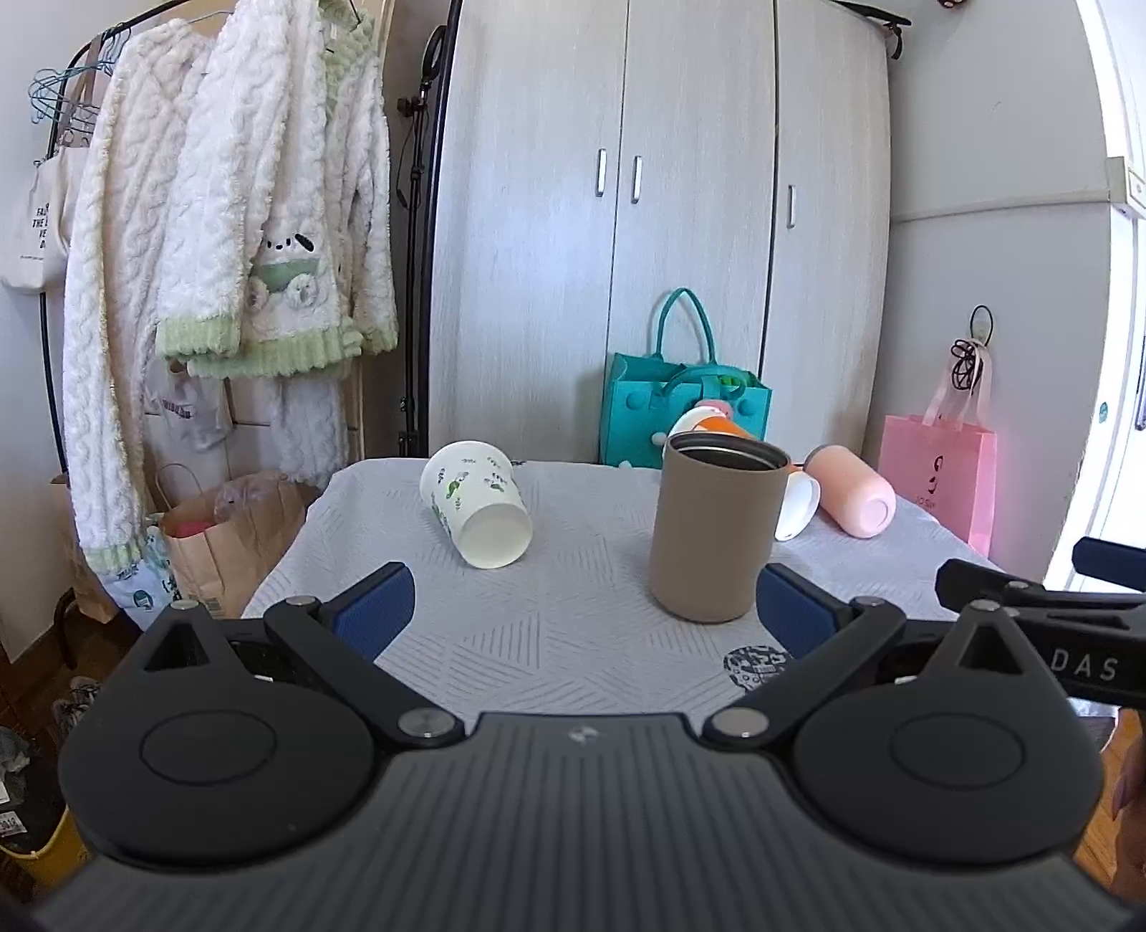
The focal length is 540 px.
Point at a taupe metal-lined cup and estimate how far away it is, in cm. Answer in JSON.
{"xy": [722, 483], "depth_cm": 27.6}
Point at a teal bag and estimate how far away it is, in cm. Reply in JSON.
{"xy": [650, 393], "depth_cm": 88.7}
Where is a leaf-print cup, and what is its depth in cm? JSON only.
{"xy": [467, 487], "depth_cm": 34.9}
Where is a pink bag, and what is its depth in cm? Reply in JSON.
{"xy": [937, 461], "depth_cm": 88.8}
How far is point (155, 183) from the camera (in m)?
0.562
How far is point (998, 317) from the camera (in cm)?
78.1
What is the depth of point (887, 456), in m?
1.019
